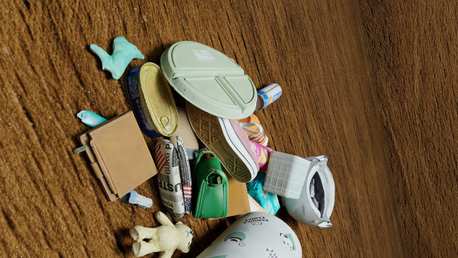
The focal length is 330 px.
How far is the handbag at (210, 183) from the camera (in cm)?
68.3
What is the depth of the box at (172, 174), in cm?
65.2
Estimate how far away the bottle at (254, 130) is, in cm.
93.7
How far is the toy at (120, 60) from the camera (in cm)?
60.6
